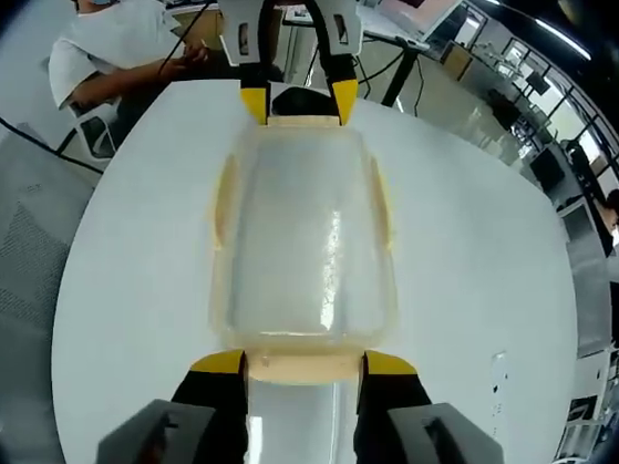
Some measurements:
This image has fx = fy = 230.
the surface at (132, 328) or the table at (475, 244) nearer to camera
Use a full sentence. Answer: In the comparison between the surface at (132, 328) and the table at (475, 244), the closer to the camera is the surface at (132, 328).
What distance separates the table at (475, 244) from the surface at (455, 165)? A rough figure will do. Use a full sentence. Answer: Measured in 3D, the distance from the table at (475, 244) to the surface at (455, 165) is 16 centimetres.
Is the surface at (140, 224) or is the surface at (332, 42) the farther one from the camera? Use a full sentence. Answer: Comparing how far the surface at (140, 224) and the surface at (332, 42) are from the camera, the farther is the surface at (140, 224).
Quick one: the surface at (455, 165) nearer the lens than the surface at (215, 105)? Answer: nope
